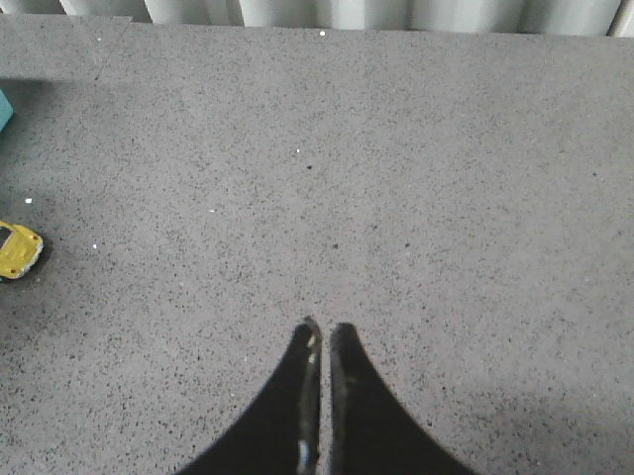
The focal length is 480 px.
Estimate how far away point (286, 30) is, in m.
0.597
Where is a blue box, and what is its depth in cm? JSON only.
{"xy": [5, 108], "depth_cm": 52.8}
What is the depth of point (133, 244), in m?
0.432
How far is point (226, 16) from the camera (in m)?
0.618
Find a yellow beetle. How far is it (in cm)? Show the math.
Position in the image: (21, 244)
Edge pixels: (21, 226), (21, 275)
Size in the image = 275 - 226 = 49 px
Real size: about 4.4 cm
Distance from the camera = focal length * real size / size in the image = 480 * 4.4 / 49 = 43.1 cm
